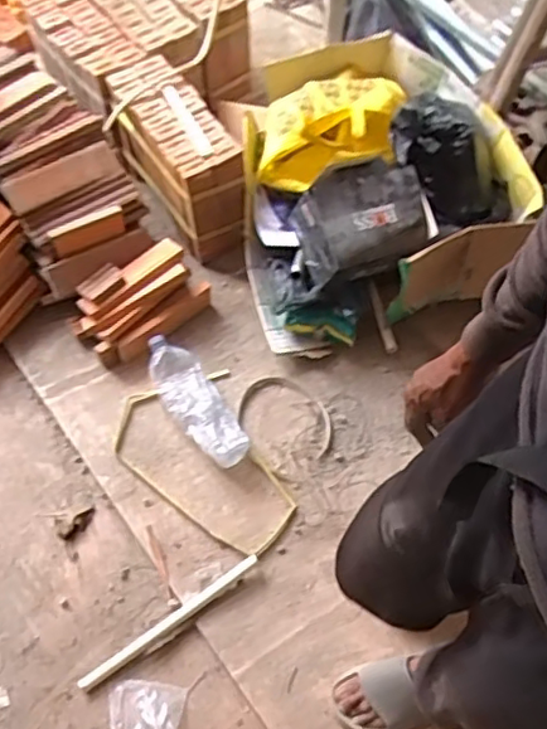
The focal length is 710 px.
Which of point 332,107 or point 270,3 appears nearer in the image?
point 332,107

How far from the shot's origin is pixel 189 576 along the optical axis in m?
1.212

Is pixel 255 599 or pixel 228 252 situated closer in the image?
pixel 255 599

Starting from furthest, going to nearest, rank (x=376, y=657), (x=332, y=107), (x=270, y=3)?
(x=270, y=3) > (x=332, y=107) > (x=376, y=657)

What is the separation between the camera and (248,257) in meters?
1.452

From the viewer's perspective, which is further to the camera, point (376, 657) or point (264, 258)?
point (264, 258)

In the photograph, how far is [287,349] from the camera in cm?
143.0

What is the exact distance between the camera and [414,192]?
134.9 cm

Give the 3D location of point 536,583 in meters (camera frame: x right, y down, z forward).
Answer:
(0.155, 0.130, 0.407)

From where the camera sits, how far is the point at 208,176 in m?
1.433

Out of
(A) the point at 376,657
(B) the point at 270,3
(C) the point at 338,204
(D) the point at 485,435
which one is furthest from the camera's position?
(B) the point at 270,3

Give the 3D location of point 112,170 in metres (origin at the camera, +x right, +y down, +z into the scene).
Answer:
(-0.319, -0.378, 1.474)

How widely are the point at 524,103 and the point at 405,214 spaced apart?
48.2 centimetres

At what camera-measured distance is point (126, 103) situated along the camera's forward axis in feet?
4.953

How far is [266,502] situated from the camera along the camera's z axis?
51.05 inches

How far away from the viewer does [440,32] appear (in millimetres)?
1796

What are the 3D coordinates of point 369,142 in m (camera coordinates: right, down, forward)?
(0.182, -0.410, 1.402)

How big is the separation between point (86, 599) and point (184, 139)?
89.5 cm

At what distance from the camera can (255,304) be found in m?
1.491

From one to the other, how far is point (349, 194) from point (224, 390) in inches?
17.09

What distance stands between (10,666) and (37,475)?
34.8 centimetres

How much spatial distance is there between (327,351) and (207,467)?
0.339m

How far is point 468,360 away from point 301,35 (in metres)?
1.538
